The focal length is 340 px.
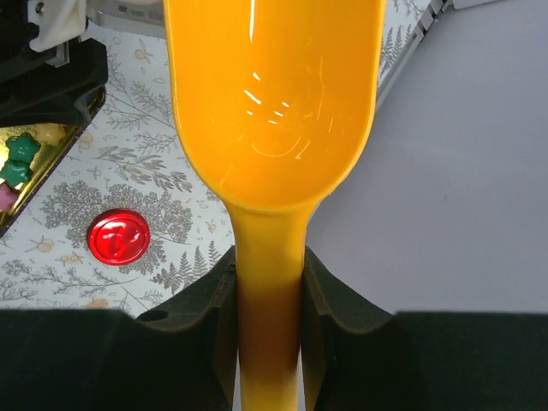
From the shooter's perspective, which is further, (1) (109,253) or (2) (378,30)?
(1) (109,253)

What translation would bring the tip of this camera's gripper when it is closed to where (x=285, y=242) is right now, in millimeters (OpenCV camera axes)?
(5, -9, -46)

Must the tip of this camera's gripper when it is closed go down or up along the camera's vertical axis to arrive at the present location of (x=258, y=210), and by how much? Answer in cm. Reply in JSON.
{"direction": "up", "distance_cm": 1.9}

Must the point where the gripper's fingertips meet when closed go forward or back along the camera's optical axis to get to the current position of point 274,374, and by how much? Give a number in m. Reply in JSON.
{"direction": "back", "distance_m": 0.036}

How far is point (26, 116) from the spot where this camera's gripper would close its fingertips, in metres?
0.189

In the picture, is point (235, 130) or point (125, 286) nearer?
point (235, 130)

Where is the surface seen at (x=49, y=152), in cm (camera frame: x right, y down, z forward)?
(-21.0, -5.3, 31.1)

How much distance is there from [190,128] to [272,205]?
0.033 m

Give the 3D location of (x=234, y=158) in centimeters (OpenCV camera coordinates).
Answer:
(-1.2, -1.5, 10.3)

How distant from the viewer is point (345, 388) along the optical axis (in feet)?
0.197

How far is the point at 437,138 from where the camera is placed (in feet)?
1.478

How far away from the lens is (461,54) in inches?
18.90

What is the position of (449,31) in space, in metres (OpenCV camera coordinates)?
(0.270, -0.275, 0.514)

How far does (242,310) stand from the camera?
110 millimetres

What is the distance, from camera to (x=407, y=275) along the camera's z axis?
0.405 metres

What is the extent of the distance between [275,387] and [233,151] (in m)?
0.081

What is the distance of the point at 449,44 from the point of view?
1.647 ft

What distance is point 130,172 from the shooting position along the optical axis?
1.181ft

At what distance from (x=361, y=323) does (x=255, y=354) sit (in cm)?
5.6

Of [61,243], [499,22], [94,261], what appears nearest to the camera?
[61,243]

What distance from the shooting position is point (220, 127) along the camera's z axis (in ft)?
0.338

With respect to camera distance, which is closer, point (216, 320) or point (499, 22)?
point (216, 320)

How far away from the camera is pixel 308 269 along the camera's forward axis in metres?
0.112

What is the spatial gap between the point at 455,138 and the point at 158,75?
14.42 inches

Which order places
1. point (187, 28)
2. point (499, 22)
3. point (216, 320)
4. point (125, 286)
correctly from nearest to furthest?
point (216, 320), point (187, 28), point (125, 286), point (499, 22)

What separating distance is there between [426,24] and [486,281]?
41.0cm
